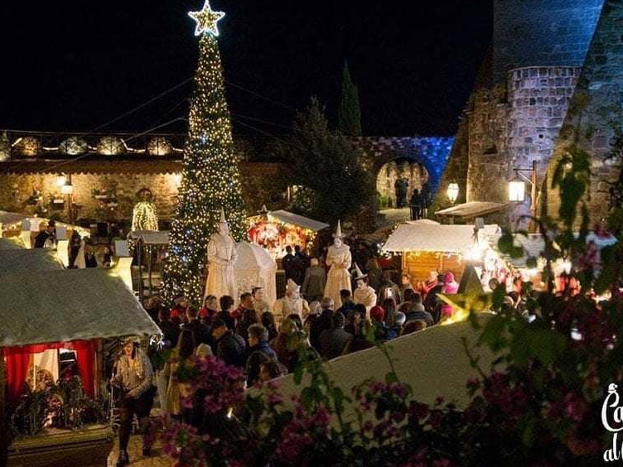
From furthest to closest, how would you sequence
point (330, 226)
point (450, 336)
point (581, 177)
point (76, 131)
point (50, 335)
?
point (76, 131)
point (330, 226)
point (50, 335)
point (450, 336)
point (581, 177)

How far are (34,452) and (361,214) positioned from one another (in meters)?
19.5

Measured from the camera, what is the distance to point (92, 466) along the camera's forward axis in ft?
21.1

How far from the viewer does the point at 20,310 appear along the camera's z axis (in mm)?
6216

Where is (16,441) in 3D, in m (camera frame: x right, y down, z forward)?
(-2.25, 1.59, 6.12)

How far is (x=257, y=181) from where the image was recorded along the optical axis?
2783cm

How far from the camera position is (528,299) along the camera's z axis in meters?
2.51

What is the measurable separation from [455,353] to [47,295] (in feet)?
12.3

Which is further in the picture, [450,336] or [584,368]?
[450,336]

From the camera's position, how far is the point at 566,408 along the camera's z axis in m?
2.41

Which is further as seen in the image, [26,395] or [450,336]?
[26,395]

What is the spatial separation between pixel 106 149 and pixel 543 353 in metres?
26.4

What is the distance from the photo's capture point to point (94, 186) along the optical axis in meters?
27.1

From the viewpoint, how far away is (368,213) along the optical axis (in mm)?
25570

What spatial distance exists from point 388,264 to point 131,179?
44.5 ft

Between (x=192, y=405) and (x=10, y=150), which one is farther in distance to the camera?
(x=10, y=150)

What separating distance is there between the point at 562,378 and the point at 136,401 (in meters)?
5.80

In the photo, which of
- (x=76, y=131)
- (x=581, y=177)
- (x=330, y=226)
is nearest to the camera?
(x=581, y=177)

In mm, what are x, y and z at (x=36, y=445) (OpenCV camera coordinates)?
(-2116, 1633, 6157)

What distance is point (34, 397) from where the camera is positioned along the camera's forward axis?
20.4 ft

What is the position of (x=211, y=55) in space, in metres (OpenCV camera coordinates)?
(-2.01, -3.58, 15.94)

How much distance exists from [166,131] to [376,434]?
101 ft

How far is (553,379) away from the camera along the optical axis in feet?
8.32
